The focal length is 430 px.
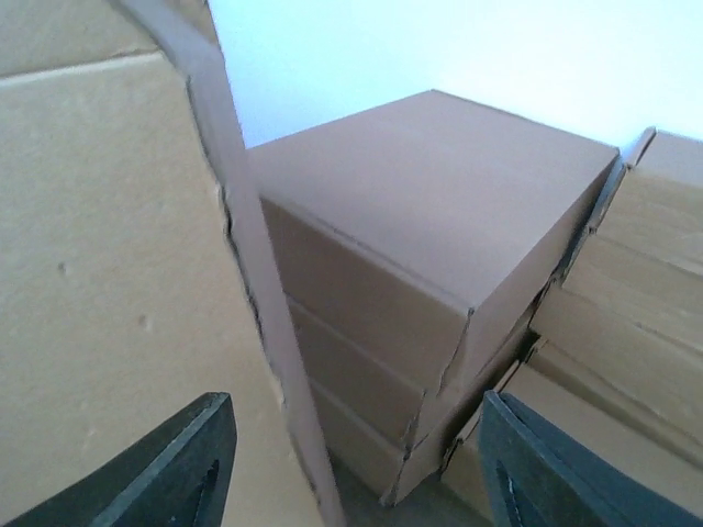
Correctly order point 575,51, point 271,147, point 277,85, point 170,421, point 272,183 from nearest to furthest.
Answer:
1. point 170,421
2. point 272,183
3. point 271,147
4. point 575,51
5. point 277,85

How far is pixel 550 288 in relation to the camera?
335 mm

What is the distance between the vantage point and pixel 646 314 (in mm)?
292

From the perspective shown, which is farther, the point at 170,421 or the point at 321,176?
the point at 321,176

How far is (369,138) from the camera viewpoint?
12.26 inches

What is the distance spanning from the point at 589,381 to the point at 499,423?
11.21 inches

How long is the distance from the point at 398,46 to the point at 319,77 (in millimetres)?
119

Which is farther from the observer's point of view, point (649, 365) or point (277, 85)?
point (277, 85)

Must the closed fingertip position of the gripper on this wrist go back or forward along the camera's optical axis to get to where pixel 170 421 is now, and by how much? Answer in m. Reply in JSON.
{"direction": "back", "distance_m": 0.017}

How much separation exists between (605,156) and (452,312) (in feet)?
0.767

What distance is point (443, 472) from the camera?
0.992ft

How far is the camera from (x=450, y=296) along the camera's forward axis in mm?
186

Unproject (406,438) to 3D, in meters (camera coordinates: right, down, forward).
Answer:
(0.034, 0.102, 0.250)

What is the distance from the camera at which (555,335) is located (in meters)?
0.345

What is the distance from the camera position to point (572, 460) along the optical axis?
0.211 feet

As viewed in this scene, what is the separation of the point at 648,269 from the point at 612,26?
183mm

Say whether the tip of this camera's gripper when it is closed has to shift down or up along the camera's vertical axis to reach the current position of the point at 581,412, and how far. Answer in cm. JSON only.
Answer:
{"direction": "down", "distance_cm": 7.1}

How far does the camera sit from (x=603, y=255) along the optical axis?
0.970ft

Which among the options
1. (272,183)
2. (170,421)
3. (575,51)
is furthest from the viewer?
(575,51)

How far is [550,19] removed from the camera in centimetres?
33.7

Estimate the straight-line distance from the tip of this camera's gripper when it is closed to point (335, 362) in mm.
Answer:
169

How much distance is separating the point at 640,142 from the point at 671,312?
11.9 centimetres

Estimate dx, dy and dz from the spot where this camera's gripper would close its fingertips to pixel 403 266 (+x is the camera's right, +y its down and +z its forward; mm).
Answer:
(24, -33, 104)

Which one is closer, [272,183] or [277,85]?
[272,183]

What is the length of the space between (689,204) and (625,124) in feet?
0.370

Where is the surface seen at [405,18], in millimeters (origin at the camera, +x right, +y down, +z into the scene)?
(55, -238, 412)

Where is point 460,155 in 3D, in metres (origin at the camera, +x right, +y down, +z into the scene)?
(0.079, -0.077, 0.303)
